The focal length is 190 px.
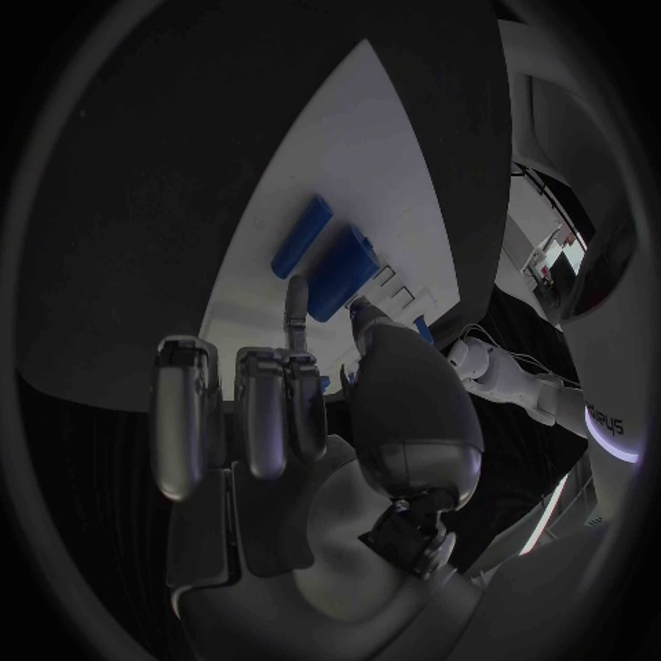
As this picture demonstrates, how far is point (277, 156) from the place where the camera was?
0.261 ft

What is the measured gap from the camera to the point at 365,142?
0.284ft

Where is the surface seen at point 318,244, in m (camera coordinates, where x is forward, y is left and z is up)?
(0.133, 0.005, 0.051)

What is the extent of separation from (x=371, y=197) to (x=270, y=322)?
0.13 meters

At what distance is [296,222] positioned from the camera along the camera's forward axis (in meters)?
0.11

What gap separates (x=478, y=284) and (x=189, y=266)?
1.555 ft

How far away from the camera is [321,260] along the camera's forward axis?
14.5 cm

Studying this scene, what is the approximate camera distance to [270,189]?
0.09 m

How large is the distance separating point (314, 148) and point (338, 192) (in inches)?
1.15

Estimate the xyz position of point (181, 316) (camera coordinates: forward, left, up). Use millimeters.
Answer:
(136, 130, 10)

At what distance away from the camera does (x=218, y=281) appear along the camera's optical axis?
0.12 metres

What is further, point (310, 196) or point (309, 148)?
point (310, 196)

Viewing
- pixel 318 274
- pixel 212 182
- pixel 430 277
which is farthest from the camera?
pixel 430 277

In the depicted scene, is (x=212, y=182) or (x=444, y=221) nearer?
(x=212, y=182)

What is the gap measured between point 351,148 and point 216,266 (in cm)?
10.9

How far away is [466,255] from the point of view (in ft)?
0.70

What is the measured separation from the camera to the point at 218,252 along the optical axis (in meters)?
0.11

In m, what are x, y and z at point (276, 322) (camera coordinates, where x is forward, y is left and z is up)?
(0.182, 0.050, 0.006)

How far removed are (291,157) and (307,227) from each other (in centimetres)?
3.4

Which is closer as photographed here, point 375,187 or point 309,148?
point 309,148

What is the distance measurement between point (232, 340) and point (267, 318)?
46mm

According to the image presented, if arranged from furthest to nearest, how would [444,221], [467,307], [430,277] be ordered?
1. [467,307]
2. [430,277]
3. [444,221]

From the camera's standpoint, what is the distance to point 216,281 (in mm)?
124
